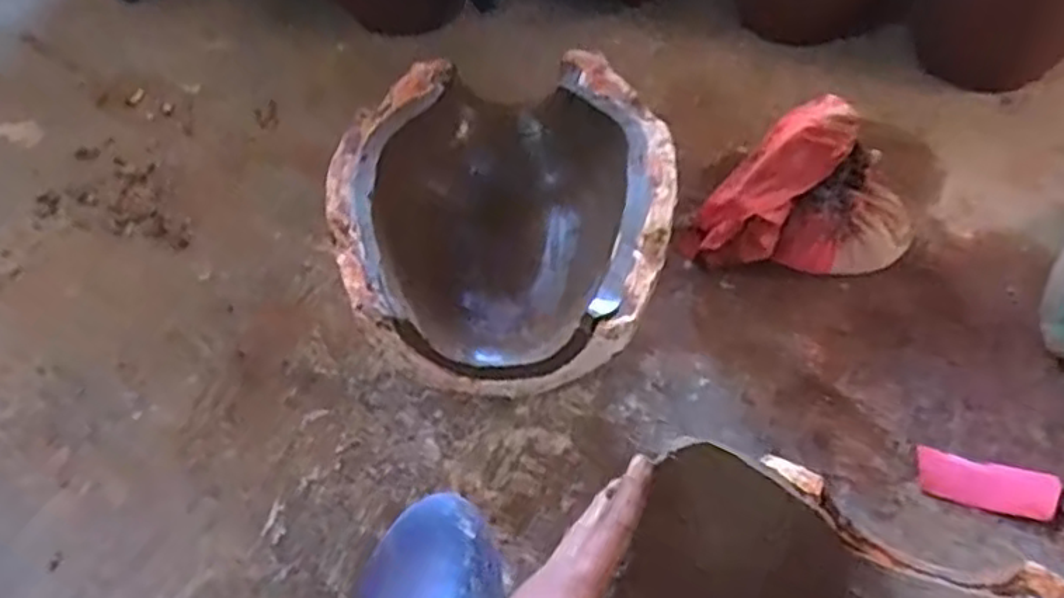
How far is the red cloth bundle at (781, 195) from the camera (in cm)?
79.0
